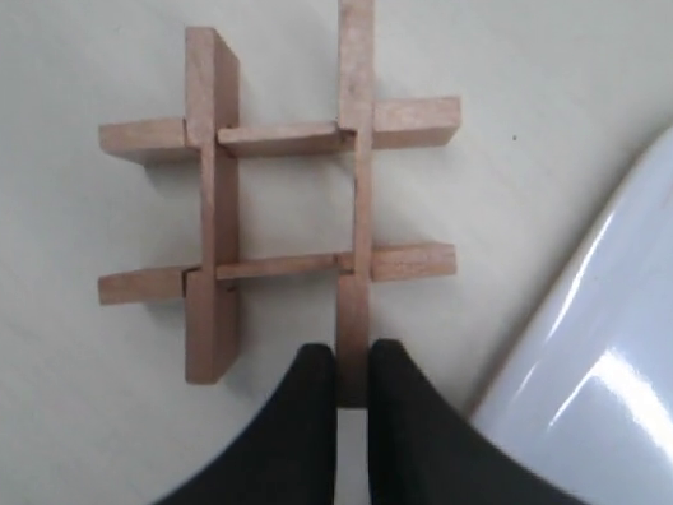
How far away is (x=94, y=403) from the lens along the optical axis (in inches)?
6.18

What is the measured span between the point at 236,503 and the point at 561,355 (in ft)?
0.346

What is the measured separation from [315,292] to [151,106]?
0.061 metres

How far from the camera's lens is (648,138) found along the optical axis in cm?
15.1

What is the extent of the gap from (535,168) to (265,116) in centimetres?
6.7

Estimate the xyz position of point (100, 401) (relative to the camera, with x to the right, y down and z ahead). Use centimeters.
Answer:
(-5.9, 3.7, 15.7)

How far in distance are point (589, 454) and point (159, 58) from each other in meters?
0.141

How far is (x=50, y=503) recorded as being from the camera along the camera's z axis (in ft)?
0.518

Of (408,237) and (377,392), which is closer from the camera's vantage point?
(377,392)

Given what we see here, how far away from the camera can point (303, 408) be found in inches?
3.55

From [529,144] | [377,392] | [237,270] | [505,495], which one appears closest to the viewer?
[505,495]

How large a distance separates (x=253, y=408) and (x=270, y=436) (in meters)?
0.076

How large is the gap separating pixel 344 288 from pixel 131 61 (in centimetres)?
8.5

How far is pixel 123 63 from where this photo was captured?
0.508 ft

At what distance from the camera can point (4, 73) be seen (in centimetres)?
15.6

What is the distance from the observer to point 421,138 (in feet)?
0.453

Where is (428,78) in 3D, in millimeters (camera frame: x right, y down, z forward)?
(22, -42, 152)

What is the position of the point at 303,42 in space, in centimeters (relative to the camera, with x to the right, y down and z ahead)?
(-0.8, -5.1, 15.3)

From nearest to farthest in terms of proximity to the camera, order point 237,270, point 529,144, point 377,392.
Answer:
point 377,392 → point 237,270 → point 529,144

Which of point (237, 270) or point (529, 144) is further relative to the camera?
point (529, 144)

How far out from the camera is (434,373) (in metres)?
0.154

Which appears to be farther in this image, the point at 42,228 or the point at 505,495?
the point at 42,228

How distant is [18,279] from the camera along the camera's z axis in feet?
0.515
